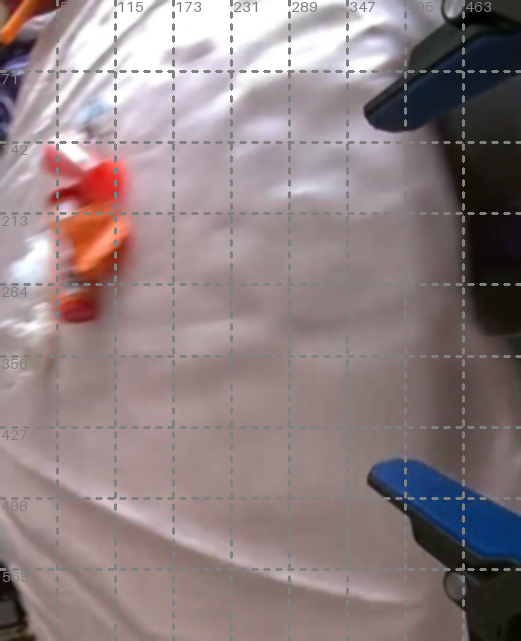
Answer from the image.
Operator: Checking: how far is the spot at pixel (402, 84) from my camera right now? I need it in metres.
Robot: 0.080 m.
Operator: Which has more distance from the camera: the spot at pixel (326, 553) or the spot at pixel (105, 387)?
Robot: The spot at pixel (105, 387).
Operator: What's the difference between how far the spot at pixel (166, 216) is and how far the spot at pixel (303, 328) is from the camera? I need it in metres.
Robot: 0.056 m.
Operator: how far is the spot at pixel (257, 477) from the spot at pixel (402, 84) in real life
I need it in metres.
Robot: 0.153 m.
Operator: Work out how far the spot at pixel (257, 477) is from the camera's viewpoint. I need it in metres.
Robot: 0.164 m.
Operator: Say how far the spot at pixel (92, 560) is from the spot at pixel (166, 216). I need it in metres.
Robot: 0.260 m.
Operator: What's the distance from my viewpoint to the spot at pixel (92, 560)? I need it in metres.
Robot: 0.253 m.
